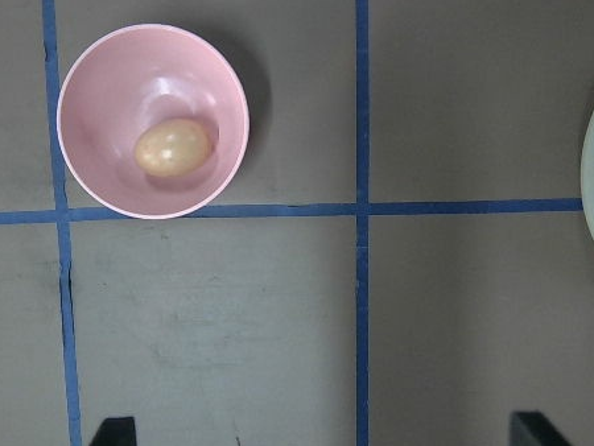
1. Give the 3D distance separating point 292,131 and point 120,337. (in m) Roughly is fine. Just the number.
0.22
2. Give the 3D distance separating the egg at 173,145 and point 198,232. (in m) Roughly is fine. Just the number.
0.08
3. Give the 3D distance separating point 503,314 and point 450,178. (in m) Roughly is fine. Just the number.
0.12
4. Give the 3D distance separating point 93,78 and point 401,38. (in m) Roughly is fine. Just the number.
0.23
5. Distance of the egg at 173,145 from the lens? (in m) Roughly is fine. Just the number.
0.45
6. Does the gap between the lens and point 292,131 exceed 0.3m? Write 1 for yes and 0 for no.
1
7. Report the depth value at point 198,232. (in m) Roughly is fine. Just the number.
0.49
